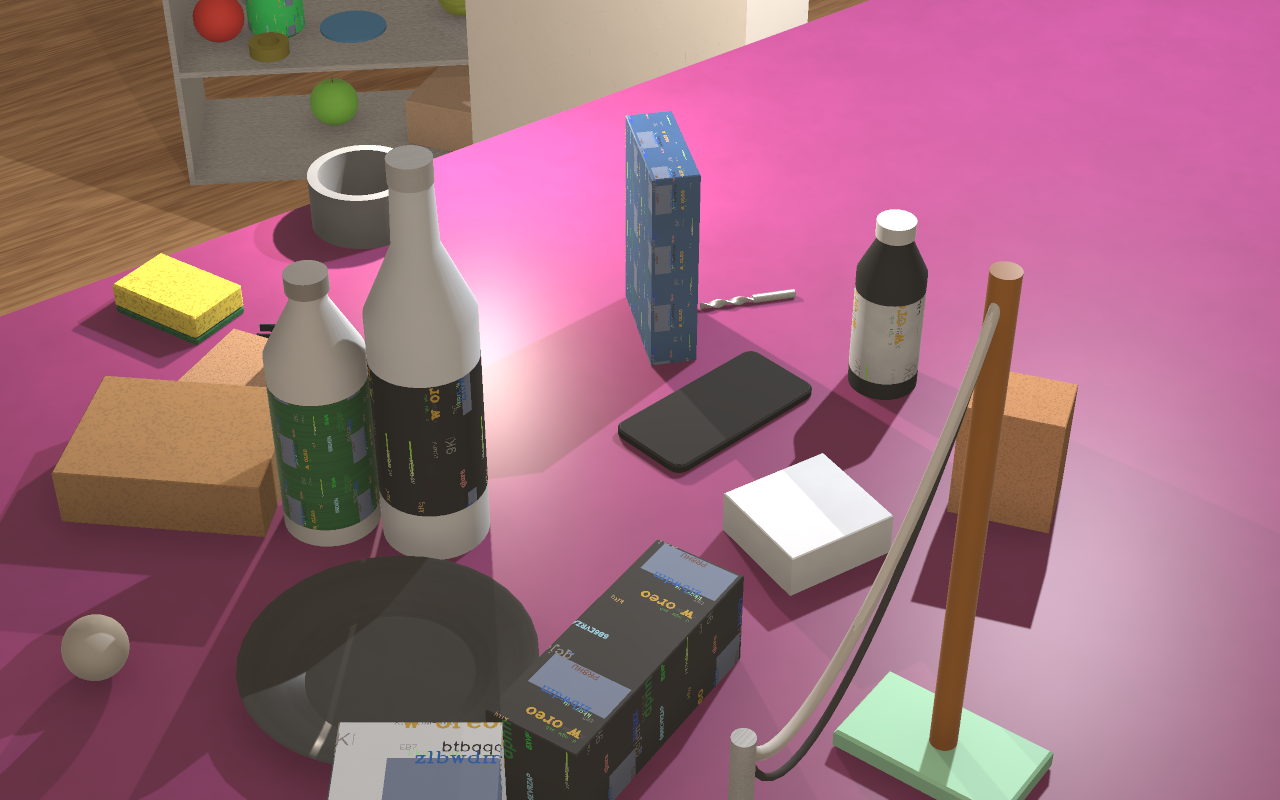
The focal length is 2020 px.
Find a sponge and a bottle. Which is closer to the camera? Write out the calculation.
Sponge: at (178, 298), depth ~ 162.0 cm
Bottle: at (425, 377), depth ~ 131.6 cm
Compare the depths: 131.6 < 162.0
Closer: bottle
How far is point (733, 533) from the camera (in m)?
1.425
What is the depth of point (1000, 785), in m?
1.227
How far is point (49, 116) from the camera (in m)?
3.186
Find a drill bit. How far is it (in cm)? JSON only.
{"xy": [753, 298], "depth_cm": 166.1}
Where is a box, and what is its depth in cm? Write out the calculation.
Position in the image: (662, 236)
Edge pixels: (662, 112), (664, 363)
Size in pixels = sqrt((664 - 662)**2 + (363 - 112)**2) = 251 px
True size ~ 19.5 cm
Depth = focal length * true size / size in pixels = 2020 * 19.5 / 251 = 156.9 cm
